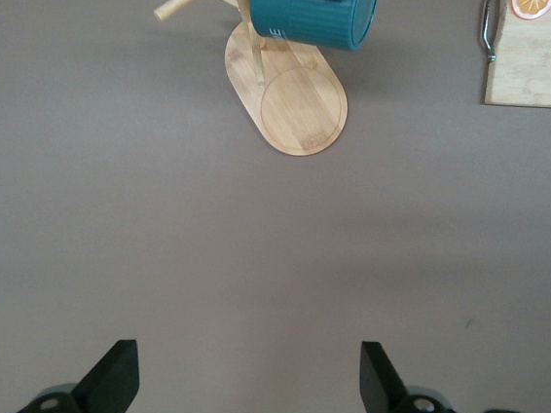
1. depth from camera for the spot at pixel (128, 63)
around 57.2 cm
2. Is the board @ (535, 61) located more distant from the camera compared to the cup @ (313, 15)?
yes
3. Find the distance between the cup @ (313, 15) and the board @ (535, 61).
around 41.5 cm
4. Depth estimate for the spot at pixel (253, 239), please.
around 60.2 cm
